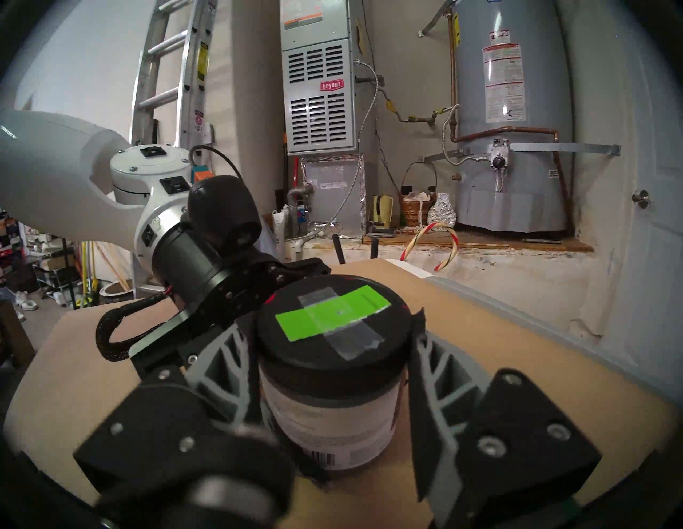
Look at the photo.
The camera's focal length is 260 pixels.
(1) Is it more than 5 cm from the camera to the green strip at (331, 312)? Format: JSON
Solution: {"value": true}
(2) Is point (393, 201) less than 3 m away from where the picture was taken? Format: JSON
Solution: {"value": true}
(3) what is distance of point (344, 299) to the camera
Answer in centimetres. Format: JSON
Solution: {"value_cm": 12.1}
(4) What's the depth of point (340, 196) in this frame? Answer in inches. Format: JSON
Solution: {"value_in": 56.5}
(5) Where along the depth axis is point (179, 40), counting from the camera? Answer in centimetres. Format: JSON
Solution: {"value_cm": 101.3}
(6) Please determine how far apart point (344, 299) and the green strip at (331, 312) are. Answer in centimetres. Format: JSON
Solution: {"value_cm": 1.1}
